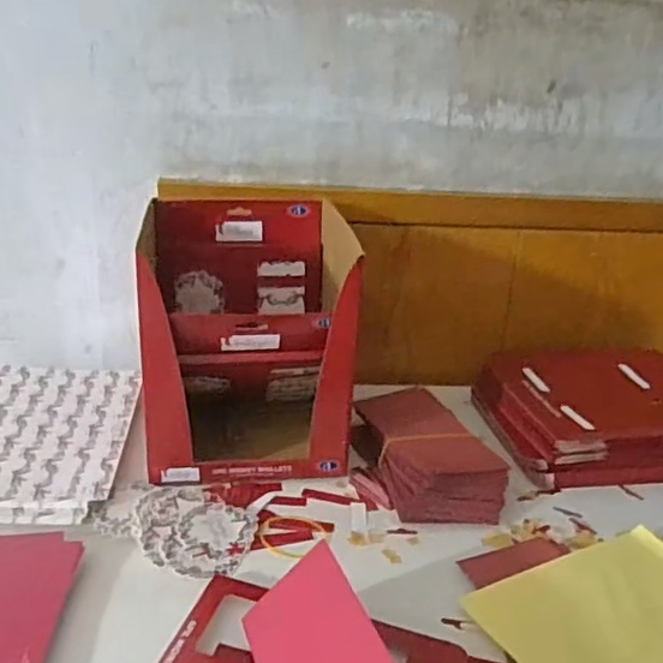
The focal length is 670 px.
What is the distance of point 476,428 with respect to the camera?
0.849m

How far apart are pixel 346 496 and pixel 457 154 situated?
46.0 cm

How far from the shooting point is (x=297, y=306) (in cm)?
84.9

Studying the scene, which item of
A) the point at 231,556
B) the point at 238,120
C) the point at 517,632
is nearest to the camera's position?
the point at 517,632

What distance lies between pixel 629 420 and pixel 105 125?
70.8 cm

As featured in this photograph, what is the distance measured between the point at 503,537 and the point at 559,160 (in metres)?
0.514

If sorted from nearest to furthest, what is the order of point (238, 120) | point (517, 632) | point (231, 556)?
point (517, 632) < point (231, 556) < point (238, 120)

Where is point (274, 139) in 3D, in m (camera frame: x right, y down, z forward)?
(-0.070, -0.235, 0.826)

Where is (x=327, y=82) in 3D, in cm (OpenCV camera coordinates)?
(-0.5, -30.1, 81.2)

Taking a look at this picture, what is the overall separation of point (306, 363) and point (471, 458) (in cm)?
19.0

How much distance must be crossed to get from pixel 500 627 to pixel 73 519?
37.4 cm

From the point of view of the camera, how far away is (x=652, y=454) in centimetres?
75.7

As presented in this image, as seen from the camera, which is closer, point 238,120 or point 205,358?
point 205,358

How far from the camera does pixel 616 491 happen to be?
72.6 centimetres

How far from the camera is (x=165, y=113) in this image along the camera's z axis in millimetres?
802

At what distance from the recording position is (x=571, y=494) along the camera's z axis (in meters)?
0.709

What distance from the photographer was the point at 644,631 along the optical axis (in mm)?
527

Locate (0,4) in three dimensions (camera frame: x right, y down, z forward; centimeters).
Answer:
(-36.2, -35.9, 73.8)

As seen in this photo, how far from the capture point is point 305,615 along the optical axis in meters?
0.460

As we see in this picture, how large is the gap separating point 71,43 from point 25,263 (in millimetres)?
269

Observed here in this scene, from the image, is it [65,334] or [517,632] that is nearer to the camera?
[517,632]

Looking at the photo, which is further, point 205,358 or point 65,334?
point 65,334

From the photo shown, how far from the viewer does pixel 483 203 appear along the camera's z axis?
2.868 feet
